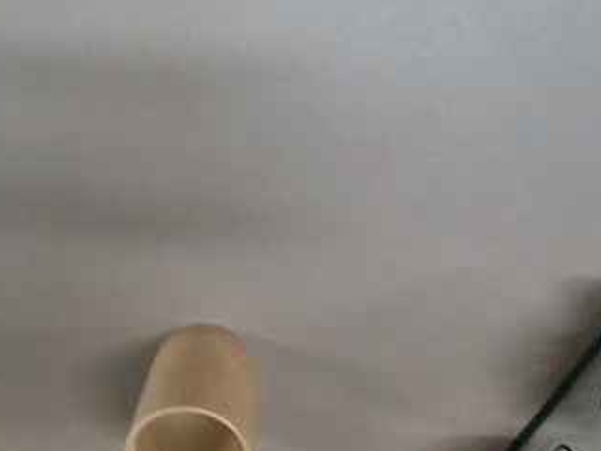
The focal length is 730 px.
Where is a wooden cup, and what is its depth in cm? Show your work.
Location: (190, 450)
Edges: (133, 418), (255, 423)
Apparent span = √((255 − 133)² + (423 − 418)²) = 122 px
True span ≈ 7.7 cm
Distance from the camera = focal length × true span / apparent span = 730 × 7.7 / 122 = 46.1 cm
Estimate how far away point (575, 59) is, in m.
0.505
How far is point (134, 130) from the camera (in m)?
0.525
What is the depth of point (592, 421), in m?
0.570
